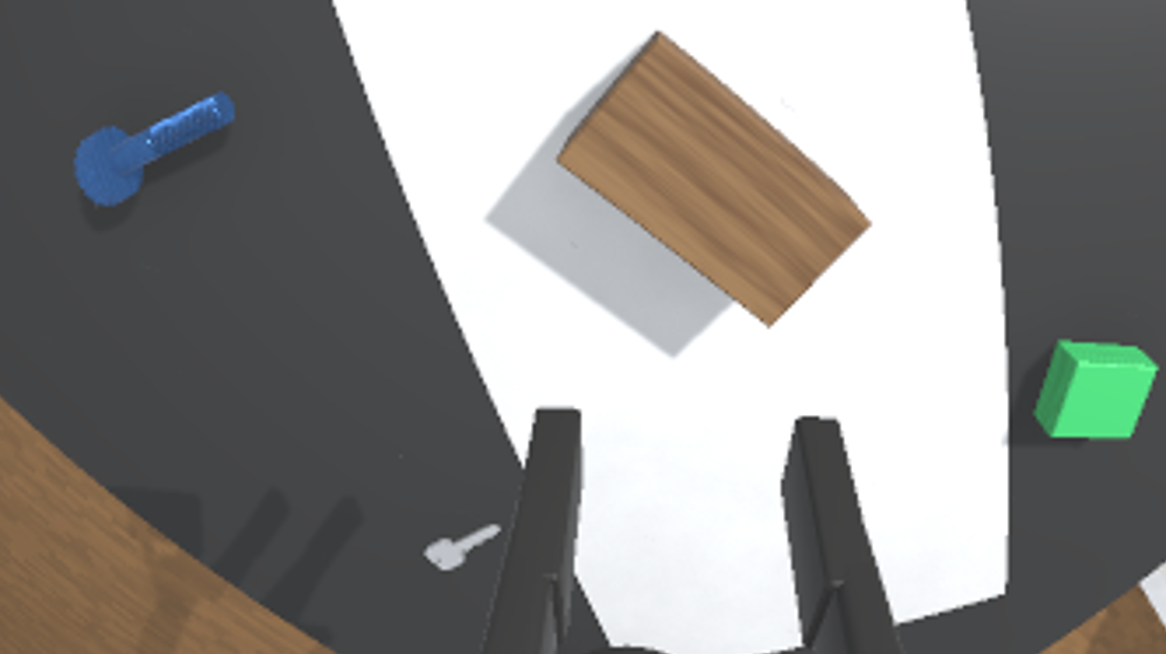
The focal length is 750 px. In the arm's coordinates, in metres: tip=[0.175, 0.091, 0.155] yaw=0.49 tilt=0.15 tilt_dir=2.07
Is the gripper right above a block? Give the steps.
Block: at (712, 180)
Going straight down, the gripper lands at: (670, 179)
Offset right in the image ≈ 0.016 m
Offset up in the image ≈ 0.000 m
Image right, in the arm's axes = (cos(yaw), sin(yaw)) = (cos(0.49), sin(0.49)) = (0.882, 0.471)
Image up, in the arm's axes = (-sin(yaw), cos(yaw)) = (-0.471, 0.882)
Move = offset right * image right + offset up * image up = 0.016 * (0.882, 0.471) + 0.000 * (-0.471, 0.882) = (0.014, 0.008) m
New position = tip + move = (0.175, 0.091) + (0.014, 0.008) = (0.189, 0.099) m
Length of the move = sqrt(0.014^2 + 0.008^2) = 0.016 m
Lined up (within 0.02 m)? 0.016 < 0.02, so yes
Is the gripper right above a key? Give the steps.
Key: at (453, 550)
Going straight down, the gripper lands at: (670, 179)
Offset right in the image ≈ -0.116 m
Offset up in the image ≈ -0.242 m
Image right, in the arm's axes = (cos(yaw), sin(yaw)) = (cos(0.49), sin(0.49)) = (0.882, 0.471)
Image up, in the arm's axes = (-sin(yaw), cos(yaw)) = (-0.471, 0.882)
Move = offset right * image right + offset up * image up = -0.116 * (0.882, 0.471) + (-0.242) * (-0.471, 0.882) = (0.012, -0.268) m
New position = tip + move = (0.175, 0.091) + (0.012, -0.268) = (0.187, -0.177) m
Length of the move = sqrt(0.012^2 + (-0.268)^2) = 0.268 m
Lined up (within 0.02 m)? 0.268 >= 0.02, so no
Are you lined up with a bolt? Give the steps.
Bolt: at (117, 159)
Going straight down, the gripper lands at: (670, 179)
Offset right in the image ≈ -0.266 m
Offset up in the image ≈ 0.006 m
Image right, in the arm's axes = (cos(yaw), sin(yaw)) = (cos(0.49), sin(0.49)) = (0.882, 0.471)
Image up, in the arm's axes = (-sin(yaw), cos(yaw)) = (-0.471, 0.882)
Move = offset right * image right + offset up * image up = -0.266 * (0.882, 0.471) + 0.006 * (-0.471, 0.882) = (-0.237, -0.120) m
New position = tip + move = (0.175, 0.091) + (-0.237, -0.120) = (-0.062, -0.029) m
Length of the move = sqrt((-0.237)^2 + (-0.120)^2) = 0.266 m
Lined up (within 0.02 m)? 0.266 >= 0.02, so no
